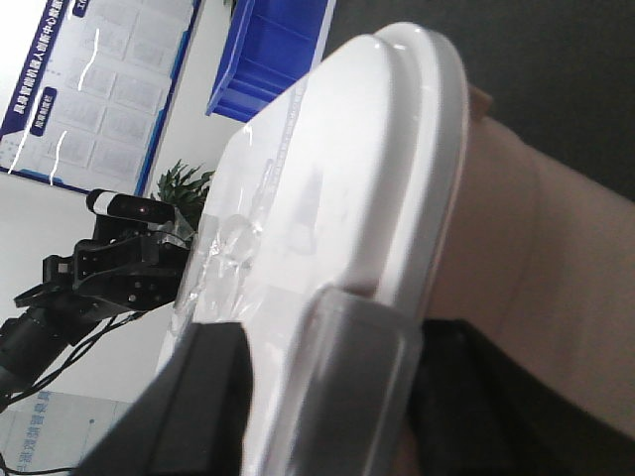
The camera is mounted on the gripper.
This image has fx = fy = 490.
The camera sees the blue bin at 269,51 at a depth of 91.0 cm.
The surface at 411,106 has a depth from the camera of 11.2 cm.
From the lens, the surface at 443,420 is about 7.5 cm away.
The camera's distance to the surface at 465,149 comes out to 10.9 cm.
Checking the surface at 280,423 against the surface at 260,235, the farther from the camera turns out to be the surface at 260,235.
